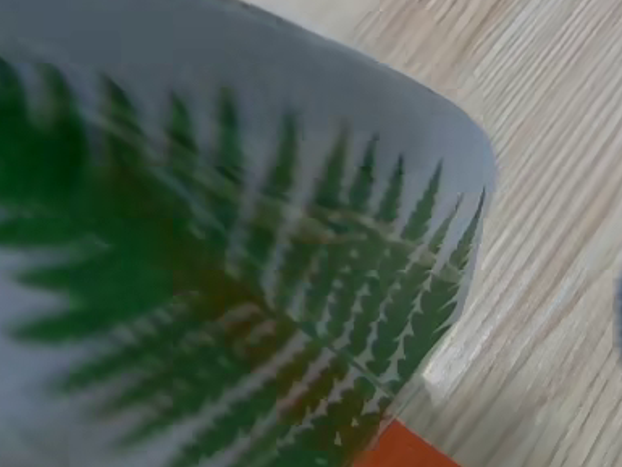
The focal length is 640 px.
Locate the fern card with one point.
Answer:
(204,294)

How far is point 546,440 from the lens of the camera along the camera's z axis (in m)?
0.159

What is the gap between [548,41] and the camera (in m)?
0.206

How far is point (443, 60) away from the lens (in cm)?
21.1

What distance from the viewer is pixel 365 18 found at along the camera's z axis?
224mm

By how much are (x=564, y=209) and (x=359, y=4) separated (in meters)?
0.104

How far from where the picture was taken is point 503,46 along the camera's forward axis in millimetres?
209

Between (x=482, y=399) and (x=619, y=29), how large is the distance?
0.131 meters

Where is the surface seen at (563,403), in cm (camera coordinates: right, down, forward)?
(6.7, 4.6, 16.2)

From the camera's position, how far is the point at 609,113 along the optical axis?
7.54 inches

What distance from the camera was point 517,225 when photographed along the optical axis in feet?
0.603

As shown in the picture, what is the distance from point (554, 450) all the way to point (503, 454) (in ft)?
0.044

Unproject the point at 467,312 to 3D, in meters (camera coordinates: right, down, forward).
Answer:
(0.045, 0.023, 0.177)

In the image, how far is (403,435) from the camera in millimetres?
168
